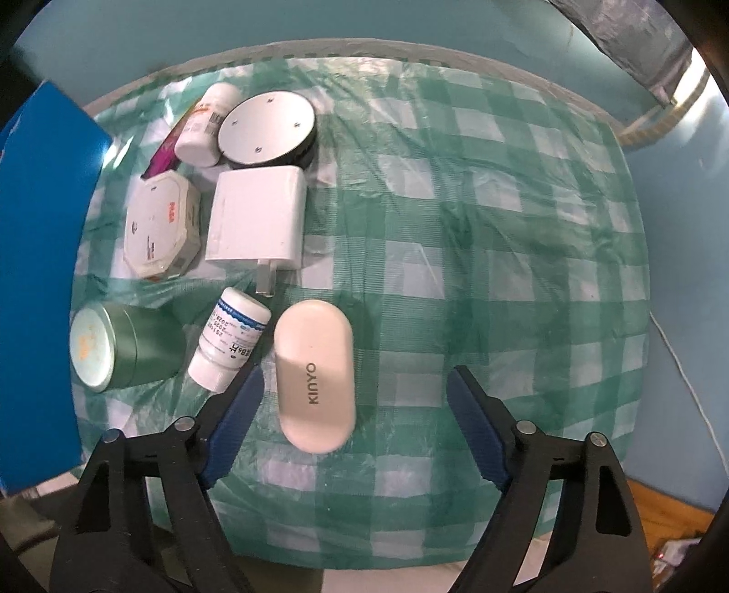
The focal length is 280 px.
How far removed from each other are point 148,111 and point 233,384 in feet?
0.850

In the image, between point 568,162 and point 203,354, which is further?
point 568,162

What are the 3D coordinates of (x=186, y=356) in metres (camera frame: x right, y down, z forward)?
(-0.098, 0.036, 0.142)

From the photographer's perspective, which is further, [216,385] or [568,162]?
[568,162]

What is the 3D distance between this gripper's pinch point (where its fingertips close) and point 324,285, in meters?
0.049

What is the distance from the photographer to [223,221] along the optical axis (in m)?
0.126

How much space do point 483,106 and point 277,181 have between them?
0.549 ft

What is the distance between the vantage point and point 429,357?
0.471ft

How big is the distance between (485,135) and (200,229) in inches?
7.94

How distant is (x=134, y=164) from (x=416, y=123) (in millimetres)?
219

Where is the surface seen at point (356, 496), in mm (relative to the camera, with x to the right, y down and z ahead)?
(2, 117, 133)

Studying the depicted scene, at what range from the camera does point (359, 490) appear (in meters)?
0.134

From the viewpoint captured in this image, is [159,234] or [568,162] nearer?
[159,234]

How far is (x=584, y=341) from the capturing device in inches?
5.61

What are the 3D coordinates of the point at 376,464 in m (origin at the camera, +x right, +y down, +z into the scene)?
(0.013, 0.094, 0.136)

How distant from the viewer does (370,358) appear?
0.144 meters

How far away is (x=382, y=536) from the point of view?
0.423 feet

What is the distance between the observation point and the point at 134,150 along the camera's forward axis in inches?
6.25

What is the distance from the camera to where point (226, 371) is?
0.400 feet

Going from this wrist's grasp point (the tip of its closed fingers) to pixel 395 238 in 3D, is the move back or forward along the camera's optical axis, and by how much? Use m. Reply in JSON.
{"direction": "forward", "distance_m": 0.022}

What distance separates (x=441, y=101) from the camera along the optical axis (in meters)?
0.163

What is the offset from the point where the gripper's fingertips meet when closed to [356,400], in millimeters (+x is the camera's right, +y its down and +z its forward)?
(1, 19, 12)

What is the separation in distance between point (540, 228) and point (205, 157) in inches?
8.66

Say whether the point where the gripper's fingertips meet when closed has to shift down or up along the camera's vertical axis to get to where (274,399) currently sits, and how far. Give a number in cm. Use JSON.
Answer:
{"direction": "down", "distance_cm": 2.0}

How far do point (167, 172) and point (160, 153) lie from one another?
3.6 centimetres
